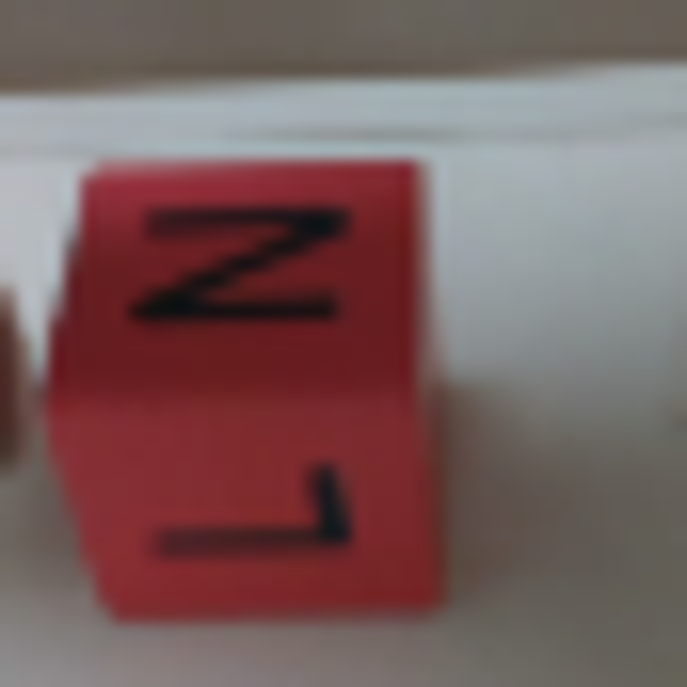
Distance of the pink block at (263, 407) from the lens? In cm, please.
=> 14.1
How far apart are the pink block at (263, 407) and pixel (231, 327) in real space, point to point? In cm, please.
=> 0.9
In this picture, how far from the camera is pixel (295, 423)? In cm, please.
=> 14.3
Would you say pixel (39, 247) is behind pixel (231, 327), depth-wise, from the camera's view?
=> Yes.
